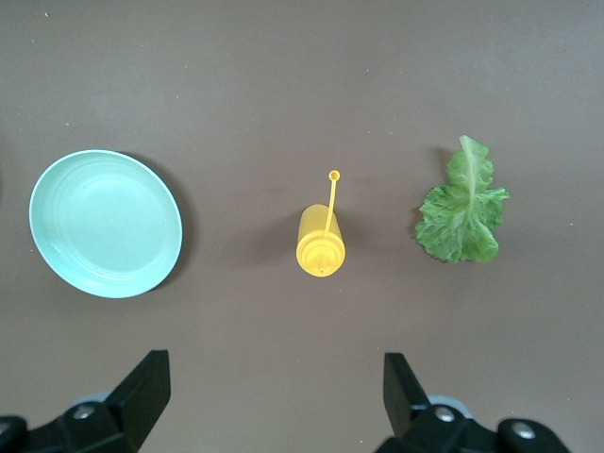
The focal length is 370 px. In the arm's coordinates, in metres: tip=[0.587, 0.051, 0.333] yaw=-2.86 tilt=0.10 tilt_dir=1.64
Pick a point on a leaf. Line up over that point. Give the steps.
Leaf: at (462, 211)
Where the gripper would land: (296, 238)
Offset right in the picture ≈ 0.209 m
Offset up in the picture ≈ 0.011 m
Picture right, in the arm's axes = (cos(yaw), sin(yaw)) = (cos(-2.86), sin(-2.86)) = (-0.961, -0.278)
Picture up, in the arm's axes = (-sin(yaw), cos(yaw)) = (0.278, -0.961)
Move = offset right × picture right + offset up × picture up = 0.209 × (-0.961, -0.278) + 0.011 × (0.278, -0.961) = (-0.198, -0.069) m
Goal = tip + move = (0.587, 0.051) + (-0.198, -0.069) = (0.389, -0.018) m
Length of the move = √((-0.198)² + (-0.069)²) = 0.210 m
Lined up to begin with (within 0.02 m)? 0.210 ≥ 0.02, so no
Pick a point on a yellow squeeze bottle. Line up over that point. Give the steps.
Yellow squeeze bottle: at (319, 252)
Where the gripper would land: (296, 238)
Offset right in the picture ≈ 0.023 m
Offset up in the picture ≈ -0.004 m
Picture right, in the arm's axes = (cos(yaw), sin(yaw)) = (cos(-2.86), sin(-2.86)) = (-0.961, -0.278)
Picture up, in the arm's axes = (-sin(yaw), cos(yaw)) = (0.278, -0.961)
Move = offset right × picture right + offset up × picture up = 0.023 × (-0.961, -0.278) + (-0.004) × (0.278, -0.961) = (-0.023, -0.003) m
Goal = tip + move = (0.587, 0.051) + (-0.023, -0.003) = (0.564, 0.048) m
Length of the move = √((-0.023)² + (-0.003)²) = 0.023 m
Lined up to begin with (within 0.02 m)? 0.023 ≥ 0.02, so no
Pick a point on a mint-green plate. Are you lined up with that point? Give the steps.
Mint-green plate: at (106, 224)
Where the gripper would land: (296, 238)
Offset right in the picture ≈ -0.261 m
Offset up in the picture ≈ -0.005 m, ignoring height (the point only appears above the landing spot because of the viewpoint)
Picture right, in the arm's axes = (cos(yaw), sin(yaw)) = (cos(-2.86), sin(-2.86)) = (-0.961, -0.278)
Picture up, in the arm's axes = (-sin(yaw), cos(yaw)) = (0.278, -0.961)
Move = offset right × picture right + offset up × picture up = -0.261 × (-0.961, -0.278) + (-0.005) × (0.278, -0.961) = (0.249, 0.077) m
Goal = tip + move = (0.587, 0.051) + (0.249, 0.077) = (0.836, 0.128) m
Length of the move = √(0.249² + 0.077²) = 0.261 m
Lined up (within 0.02 m)? 0.261 ≥ 0.02, so no
